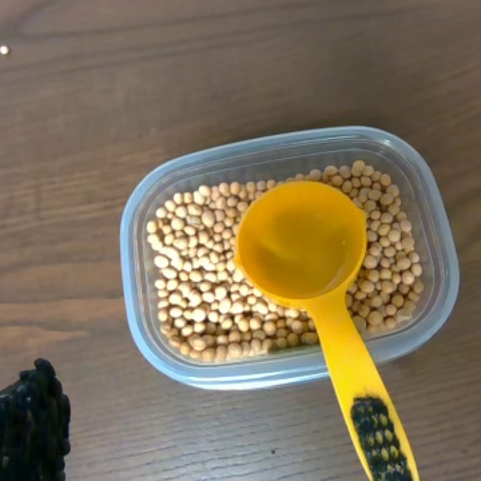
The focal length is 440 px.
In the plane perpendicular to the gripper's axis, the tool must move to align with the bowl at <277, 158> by 0.5 centimeters to the right and 1.4 centimeters up.
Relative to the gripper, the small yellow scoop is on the right.
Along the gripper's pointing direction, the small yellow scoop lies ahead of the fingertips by 14.3 centimeters.
